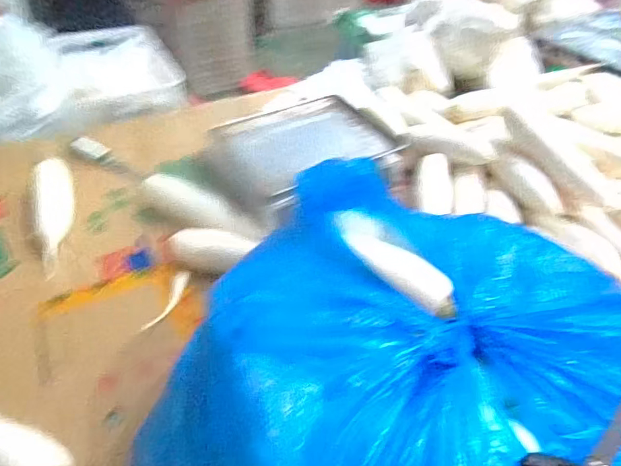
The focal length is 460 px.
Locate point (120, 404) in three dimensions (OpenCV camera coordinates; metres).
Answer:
(-0.256, 0.231, 0.620)

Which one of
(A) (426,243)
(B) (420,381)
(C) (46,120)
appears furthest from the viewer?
(C) (46,120)

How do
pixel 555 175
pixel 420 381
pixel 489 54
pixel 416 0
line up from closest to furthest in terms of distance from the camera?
pixel 420 381 < pixel 555 175 < pixel 489 54 < pixel 416 0

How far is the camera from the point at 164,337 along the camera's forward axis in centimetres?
69.7

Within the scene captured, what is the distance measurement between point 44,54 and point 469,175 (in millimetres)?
1604

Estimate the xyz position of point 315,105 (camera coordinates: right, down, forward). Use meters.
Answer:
(0.011, -0.287, 1.034)

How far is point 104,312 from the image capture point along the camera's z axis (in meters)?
0.73

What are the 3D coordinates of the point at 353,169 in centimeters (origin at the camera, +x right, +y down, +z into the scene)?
(5.5, -8.1, 58.7)

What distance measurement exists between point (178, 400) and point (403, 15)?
1553 millimetres

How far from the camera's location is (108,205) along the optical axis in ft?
2.89

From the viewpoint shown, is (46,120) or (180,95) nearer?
(46,120)

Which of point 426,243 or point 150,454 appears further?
point 426,243

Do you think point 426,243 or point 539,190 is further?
point 539,190

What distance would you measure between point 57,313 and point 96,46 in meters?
1.82

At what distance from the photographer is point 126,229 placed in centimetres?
85.8

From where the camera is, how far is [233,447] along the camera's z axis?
370mm

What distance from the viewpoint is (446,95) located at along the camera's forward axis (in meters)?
1.25

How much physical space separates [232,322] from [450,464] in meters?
0.22

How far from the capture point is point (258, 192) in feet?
2.91

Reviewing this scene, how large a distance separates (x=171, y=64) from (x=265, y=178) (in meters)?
1.34

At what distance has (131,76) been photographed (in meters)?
1.98

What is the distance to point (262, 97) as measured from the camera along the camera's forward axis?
1.29 meters

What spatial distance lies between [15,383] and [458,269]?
0.60 metres
